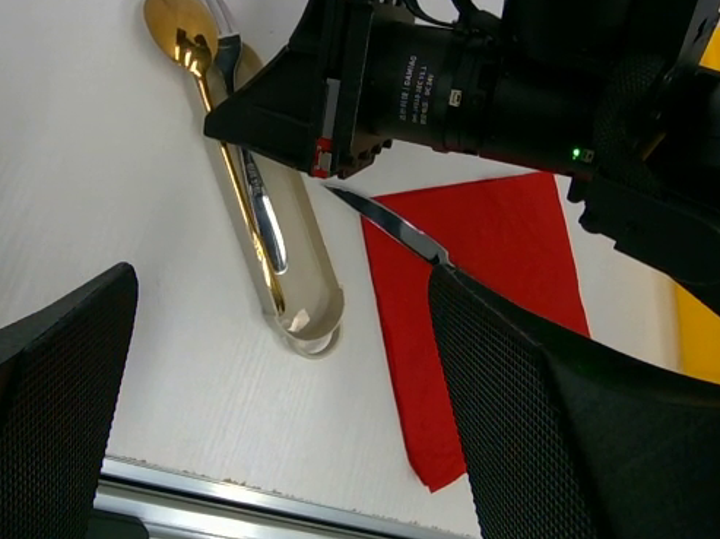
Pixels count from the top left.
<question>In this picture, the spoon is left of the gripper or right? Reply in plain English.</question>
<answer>Should be left.</answer>
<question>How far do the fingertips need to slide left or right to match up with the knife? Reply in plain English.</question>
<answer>Estimate: 2.3 inches right.</answer>
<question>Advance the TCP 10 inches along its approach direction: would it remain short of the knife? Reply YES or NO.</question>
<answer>NO</answer>
